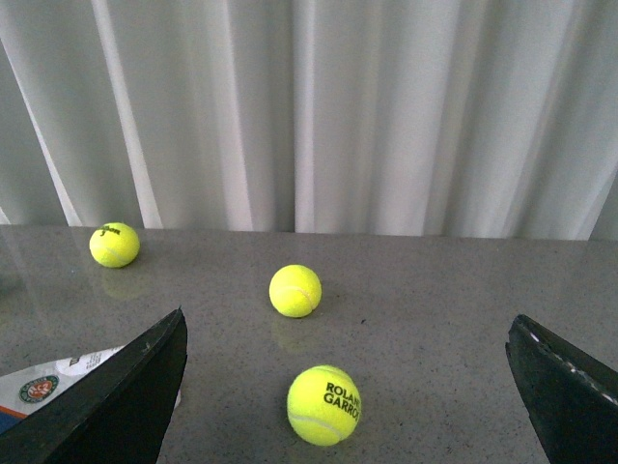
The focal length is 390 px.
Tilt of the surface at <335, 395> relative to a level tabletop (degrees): 26
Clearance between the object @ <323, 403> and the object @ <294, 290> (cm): 12.2
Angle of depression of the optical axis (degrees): 28
